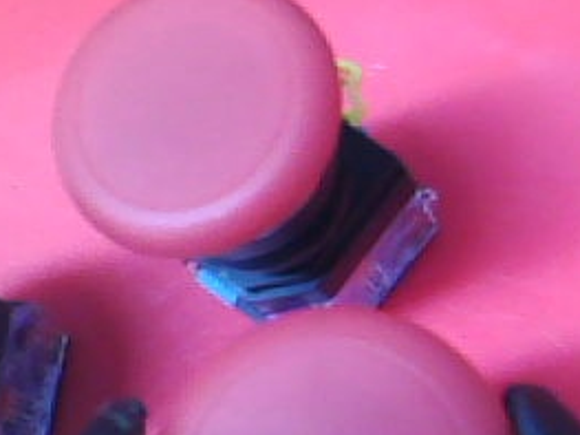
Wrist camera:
### Which is closest to the camera between point x=217, y=5 and point x=565, y=60?
Options: point x=565, y=60 | point x=217, y=5
point x=217, y=5

### how far away is point x=40, y=73 from the camera in this shot
Options: 24 cm | 37 cm
24 cm

### Between point x=406, y=252 and point x=217, y=5, how far is it?
Options: 2 cm | 7 cm | 4 cm | 13 cm
7 cm

### Estimate the distance between the camera and point x=12, y=252.
Options: 77 cm | 22 cm | 41 cm | 12 cm
22 cm

### how far behind point x=267, y=226, depth-wise, is point x=325, y=255?
Options: 6 cm | 3 cm
3 cm

